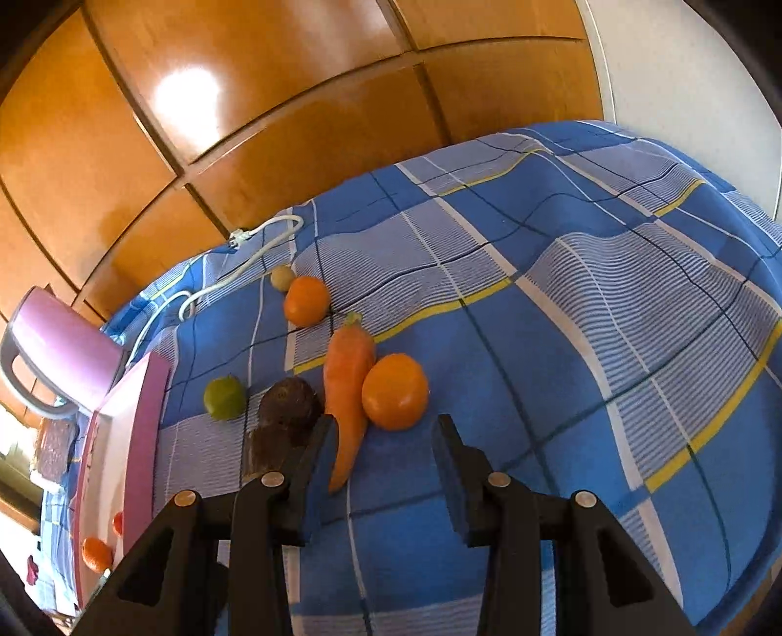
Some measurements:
The estimated distance from the orange fruit at column 395, row 392 to the carrot at column 348, row 363 is 38 mm.
Edge to edge, the orange fruit at column 395, row 392 spans 33 mm.
Between the orange fruit at column 395, row 392 and the carrot, the one closer to the camera is the orange fruit.
